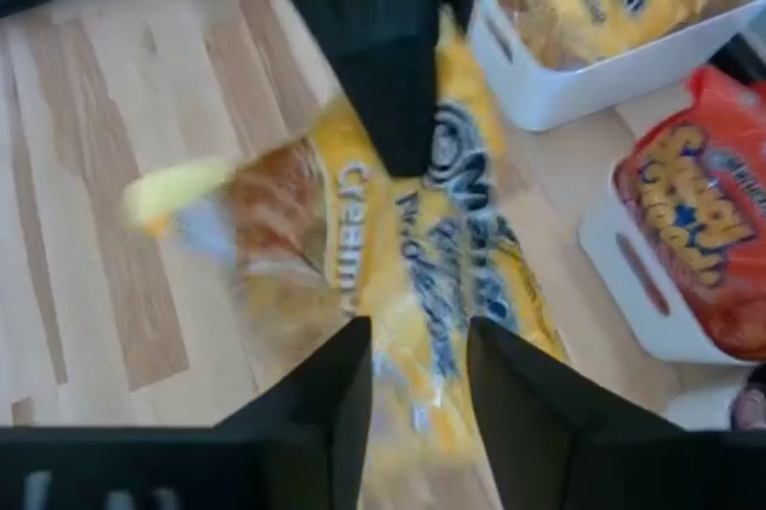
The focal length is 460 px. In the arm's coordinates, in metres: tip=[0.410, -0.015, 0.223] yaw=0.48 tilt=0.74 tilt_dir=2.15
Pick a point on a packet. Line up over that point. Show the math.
Packet: at (721, 193)
Going straight down, the gripper lands at: (423, 405)
Error right in the image ~ 0.154 m
Error up in the image ~ 0.093 m
Image right, in the arm's axes = (cos(yaw), sin(yaw)) = (cos(0.48), sin(0.48)) = (0.887, 0.462)
Image up, in the arm's axes = (-sin(yaw), cos(yaw)) = (-0.462, 0.887)
Move = error right * image right + error up * image up = 0.154 * (0.887, 0.462) + 0.093 * (-0.462, 0.887) = (0.094, 0.154) m
Goal = tip + move = (0.410, -0.015) + (0.094, 0.154) = (0.504, 0.139) m
Length of the move = sqrt(0.094**2 + 0.154**2) = 0.180 m
Already lined up (within 0.02 m)? 0.180 >= 0.02, so no
